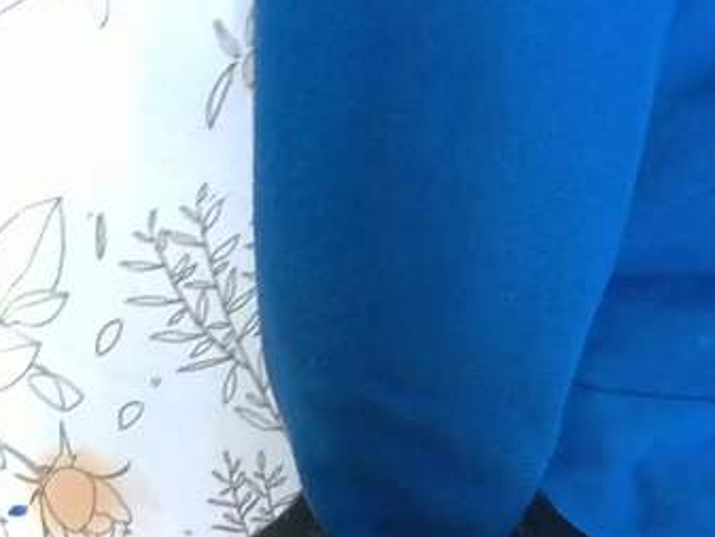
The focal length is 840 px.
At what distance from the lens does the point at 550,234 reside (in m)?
0.11

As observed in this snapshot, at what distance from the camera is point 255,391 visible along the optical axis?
0.536ft

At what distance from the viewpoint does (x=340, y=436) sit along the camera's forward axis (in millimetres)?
104

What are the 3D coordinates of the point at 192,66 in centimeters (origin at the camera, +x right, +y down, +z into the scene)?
(-2.9, -3.5, 15.6)

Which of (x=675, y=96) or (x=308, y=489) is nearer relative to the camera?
(x=308, y=489)

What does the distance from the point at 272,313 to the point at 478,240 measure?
2.9 cm

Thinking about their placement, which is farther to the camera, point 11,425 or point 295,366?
point 11,425

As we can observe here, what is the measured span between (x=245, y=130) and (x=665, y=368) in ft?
0.29

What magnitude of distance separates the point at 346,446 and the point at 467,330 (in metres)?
0.02

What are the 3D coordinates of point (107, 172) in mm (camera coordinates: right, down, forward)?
(-45, -17, 158)

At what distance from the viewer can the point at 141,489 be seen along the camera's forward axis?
0.540 feet

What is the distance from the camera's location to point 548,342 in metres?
0.11

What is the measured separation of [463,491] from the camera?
0.10 metres

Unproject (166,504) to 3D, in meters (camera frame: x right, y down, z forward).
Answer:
(-0.038, 0.047, 0.165)

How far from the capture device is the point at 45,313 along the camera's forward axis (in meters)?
0.16

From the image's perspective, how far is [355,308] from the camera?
103 mm

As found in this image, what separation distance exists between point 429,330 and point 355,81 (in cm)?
3.1

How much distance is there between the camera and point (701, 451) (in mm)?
155

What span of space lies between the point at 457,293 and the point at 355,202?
0.02 metres

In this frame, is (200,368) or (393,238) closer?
(393,238)

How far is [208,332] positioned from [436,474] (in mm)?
73
